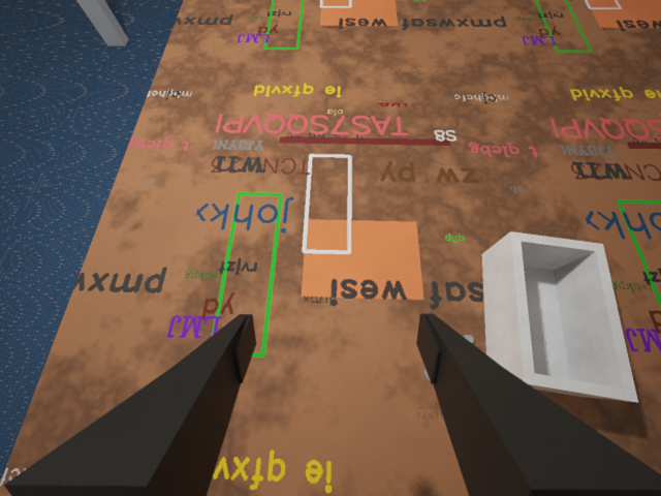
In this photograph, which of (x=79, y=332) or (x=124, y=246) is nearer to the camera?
(x=79, y=332)

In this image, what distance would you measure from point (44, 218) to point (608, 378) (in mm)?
1406

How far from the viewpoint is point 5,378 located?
792 mm

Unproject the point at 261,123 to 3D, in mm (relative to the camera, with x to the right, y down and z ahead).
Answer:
(-80, -144, 339)

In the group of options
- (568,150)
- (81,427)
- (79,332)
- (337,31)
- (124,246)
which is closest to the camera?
(81,427)

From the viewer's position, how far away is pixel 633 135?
0.327 metres

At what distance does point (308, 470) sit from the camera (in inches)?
8.27

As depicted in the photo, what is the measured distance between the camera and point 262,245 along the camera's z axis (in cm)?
27.9

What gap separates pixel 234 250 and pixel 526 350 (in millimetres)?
245

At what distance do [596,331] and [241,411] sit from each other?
269mm

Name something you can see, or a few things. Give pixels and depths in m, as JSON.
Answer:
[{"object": "tray", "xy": [557, 316], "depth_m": 0.248}]

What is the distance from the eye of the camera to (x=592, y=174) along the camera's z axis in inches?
12.10

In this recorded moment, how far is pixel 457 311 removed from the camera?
0.253 m

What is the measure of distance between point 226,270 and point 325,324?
104 millimetres

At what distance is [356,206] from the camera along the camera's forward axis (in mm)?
295

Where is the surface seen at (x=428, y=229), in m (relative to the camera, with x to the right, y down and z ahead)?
(0.095, -0.018, 0.284)

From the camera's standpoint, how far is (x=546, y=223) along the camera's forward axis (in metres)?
0.285

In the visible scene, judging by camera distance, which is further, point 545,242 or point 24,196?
point 24,196
